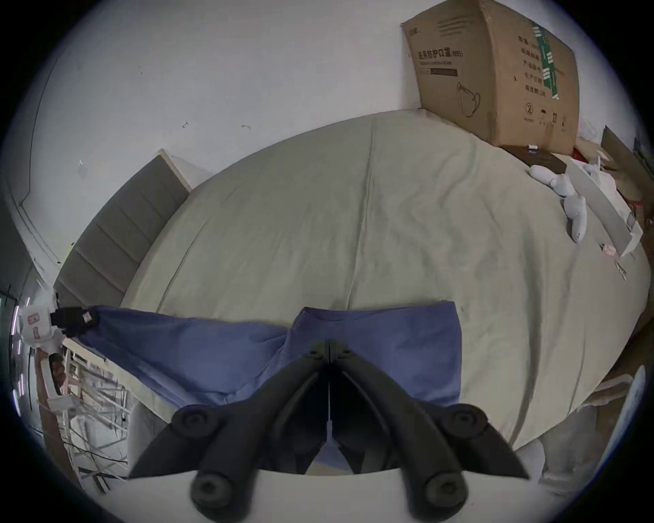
What depth would a depth sensor at the camera report for the point at (x=362, y=244)? Answer in cm.
Answer:
Around 27.3cm.
I'm checking: the fabric at (x=388, y=339) further than 10cm from the camera? Reply YES or NO.
Answer:
YES.
Need depth of the point at (x=398, y=114) from the camera. Answer in cm.
Answer:
Around 67.4cm.
How far off is the point at (x=324, y=294) from whoever took this picture? Answer in cm.
Answer:
Around 24.3cm.
So how far away from us is the point at (x=311, y=377) in this picture? Answer in cm.
Answer:
Around 7.0cm.
Can you tell how far the point at (x=345, y=198) is from the camera? Answer in cm.
Answer:
Around 35.4cm.
Let me know the depth of the point at (x=420, y=189). Answer in cm.
Answer:
Around 30.8cm.
Estimate the camera's range to the point at (x=464, y=269). Answer in cm.
Answer:
Around 19.9cm.
